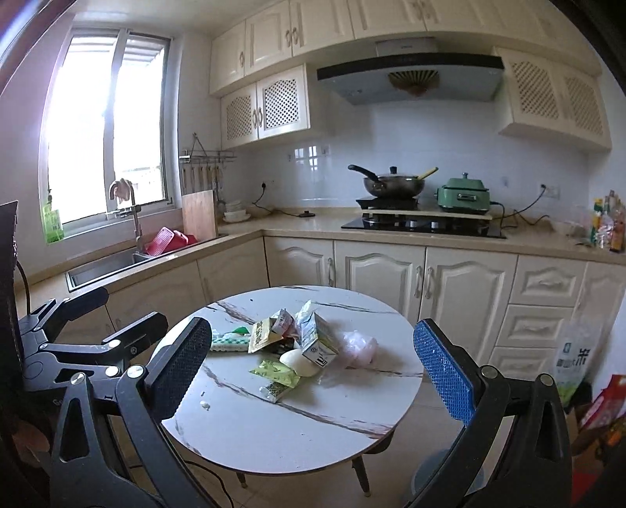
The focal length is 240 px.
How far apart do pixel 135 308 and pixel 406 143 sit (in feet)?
5.176

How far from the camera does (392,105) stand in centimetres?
122.9

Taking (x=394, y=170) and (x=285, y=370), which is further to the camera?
(x=394, y=170)

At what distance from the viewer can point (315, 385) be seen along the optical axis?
13.35 inches

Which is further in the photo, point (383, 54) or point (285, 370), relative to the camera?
point (383, 54)

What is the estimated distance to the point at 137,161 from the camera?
1.156 metres

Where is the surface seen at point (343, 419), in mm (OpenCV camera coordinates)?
(44, 227, 269)

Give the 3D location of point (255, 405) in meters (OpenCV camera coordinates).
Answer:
(-0.082, 0.229, 0.300)

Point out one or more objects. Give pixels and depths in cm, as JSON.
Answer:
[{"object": "small milk carton", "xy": [319, 342], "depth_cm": 34.7}, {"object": "pale pink plastic bag", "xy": [358, 348], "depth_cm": 37.5}]

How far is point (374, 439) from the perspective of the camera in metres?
0.228

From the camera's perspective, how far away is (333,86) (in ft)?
3.365

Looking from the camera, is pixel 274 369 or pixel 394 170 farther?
pixel 394 170

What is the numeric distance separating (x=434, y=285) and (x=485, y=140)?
37.43 inches

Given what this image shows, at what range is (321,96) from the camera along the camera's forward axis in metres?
1.272

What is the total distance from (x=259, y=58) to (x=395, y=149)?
1.016 meters

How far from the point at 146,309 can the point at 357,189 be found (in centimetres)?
133.8

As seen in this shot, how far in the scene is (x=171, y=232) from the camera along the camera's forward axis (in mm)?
999

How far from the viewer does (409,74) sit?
2.725ft
